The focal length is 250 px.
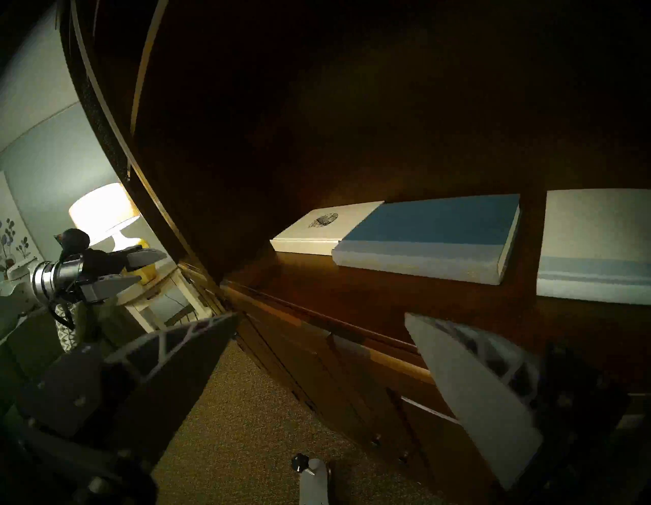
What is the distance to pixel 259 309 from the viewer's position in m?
0.450

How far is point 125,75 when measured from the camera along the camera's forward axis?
0.464 m

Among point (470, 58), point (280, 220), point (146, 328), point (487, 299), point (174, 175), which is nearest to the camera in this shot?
point (487, 299)

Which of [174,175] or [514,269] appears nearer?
[514,269]

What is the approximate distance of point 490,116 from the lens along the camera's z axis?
29.8 cm

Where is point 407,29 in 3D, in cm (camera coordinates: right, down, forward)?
(12.0, -31.0, 29.4)

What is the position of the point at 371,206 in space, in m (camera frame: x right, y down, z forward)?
(0.103, -0.092, 0.506)

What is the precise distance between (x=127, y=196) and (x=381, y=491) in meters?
2.245

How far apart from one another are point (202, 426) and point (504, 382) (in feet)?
5.204

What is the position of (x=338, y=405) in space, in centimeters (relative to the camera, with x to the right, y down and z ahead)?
(3.7, 32.9, 50.2)

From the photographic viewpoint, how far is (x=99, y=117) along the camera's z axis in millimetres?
851

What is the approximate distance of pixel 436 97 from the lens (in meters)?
0.330

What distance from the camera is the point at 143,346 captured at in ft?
0.224

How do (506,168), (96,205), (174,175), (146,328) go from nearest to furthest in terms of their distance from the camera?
1. (506,168)
2. (174,175)
3. (96,205)
4. (146,328)

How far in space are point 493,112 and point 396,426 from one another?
0.463 meters

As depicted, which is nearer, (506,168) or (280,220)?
(506,168)

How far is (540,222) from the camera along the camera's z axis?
272mm

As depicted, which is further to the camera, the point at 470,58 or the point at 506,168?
the point at 506,168

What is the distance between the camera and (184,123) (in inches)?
22.14

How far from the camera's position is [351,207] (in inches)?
21.87

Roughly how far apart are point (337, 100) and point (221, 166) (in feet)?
1.173

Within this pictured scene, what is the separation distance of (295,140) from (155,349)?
578 millimetres

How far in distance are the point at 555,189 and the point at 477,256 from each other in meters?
0.196
